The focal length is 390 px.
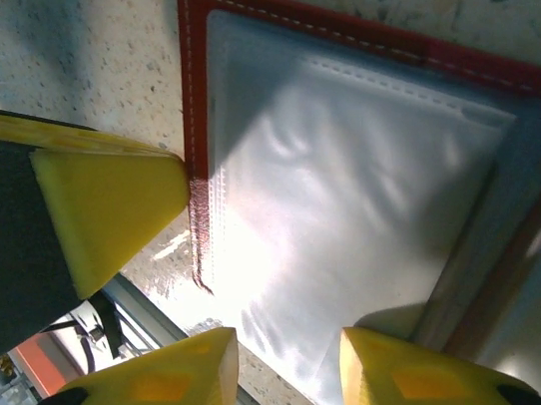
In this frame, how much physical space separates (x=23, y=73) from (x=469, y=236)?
22.2 centimetres

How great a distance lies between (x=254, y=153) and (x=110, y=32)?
78 millimetres

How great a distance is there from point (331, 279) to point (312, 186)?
0.022m

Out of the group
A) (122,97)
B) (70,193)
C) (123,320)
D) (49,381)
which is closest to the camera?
(70,193)

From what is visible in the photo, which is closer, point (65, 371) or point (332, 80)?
point (332, 80)

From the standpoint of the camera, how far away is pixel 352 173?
7.2cm

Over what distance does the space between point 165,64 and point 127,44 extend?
0.065 feet

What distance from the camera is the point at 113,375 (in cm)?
6.8

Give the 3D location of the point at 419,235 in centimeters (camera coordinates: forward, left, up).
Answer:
(6.8, -2.6, -0.6)

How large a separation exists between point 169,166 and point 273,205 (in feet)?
0.108

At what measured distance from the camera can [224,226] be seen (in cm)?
11.1

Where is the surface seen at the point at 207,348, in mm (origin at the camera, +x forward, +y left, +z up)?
(78, 13, -29)

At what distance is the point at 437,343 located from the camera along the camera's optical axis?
3.01 inches

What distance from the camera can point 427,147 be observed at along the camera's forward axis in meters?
0.060

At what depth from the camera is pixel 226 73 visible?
0.085 metres

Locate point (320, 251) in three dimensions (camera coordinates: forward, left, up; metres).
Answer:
(0.086, -0.011, -0.011)

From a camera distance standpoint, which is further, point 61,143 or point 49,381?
point 49,381

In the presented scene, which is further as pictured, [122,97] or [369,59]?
[122,97]

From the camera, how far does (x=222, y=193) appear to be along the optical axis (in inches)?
4.15

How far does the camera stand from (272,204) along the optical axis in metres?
0.091

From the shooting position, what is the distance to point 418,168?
6.3 cm

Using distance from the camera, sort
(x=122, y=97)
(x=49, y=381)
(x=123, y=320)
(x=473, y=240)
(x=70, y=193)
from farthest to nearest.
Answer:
(x=49, y=381) → (x=123, y=320) → (x=122, y=97) → (x=70, y=193) → (x=473, y=240)
